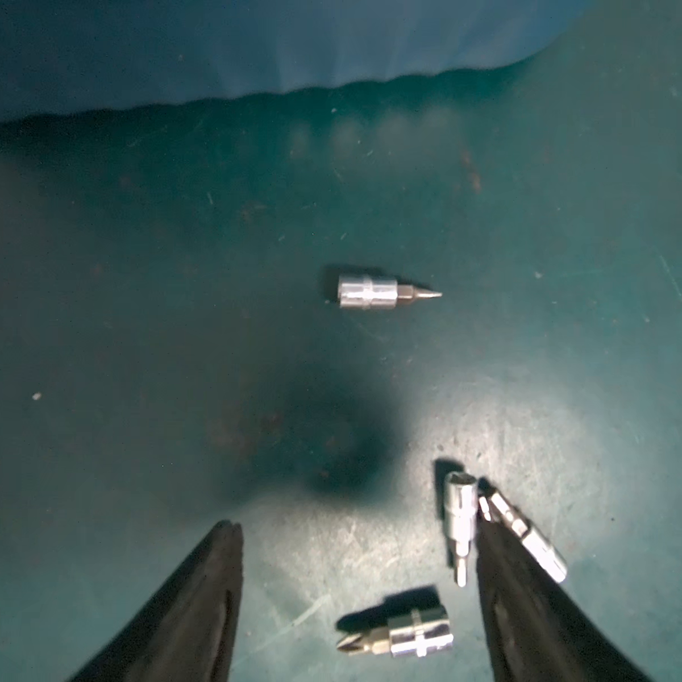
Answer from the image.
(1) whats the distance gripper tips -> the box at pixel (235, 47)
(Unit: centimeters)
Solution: 11.4 cm
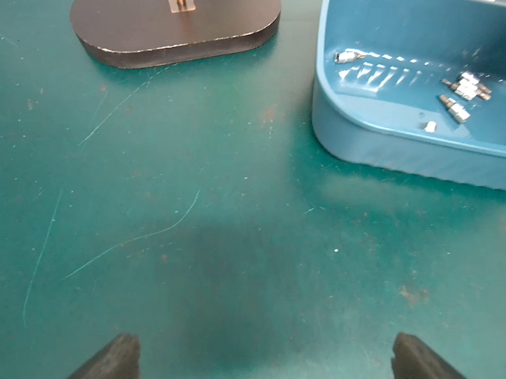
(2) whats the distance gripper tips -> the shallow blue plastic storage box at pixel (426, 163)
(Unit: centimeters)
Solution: 18.3 cm
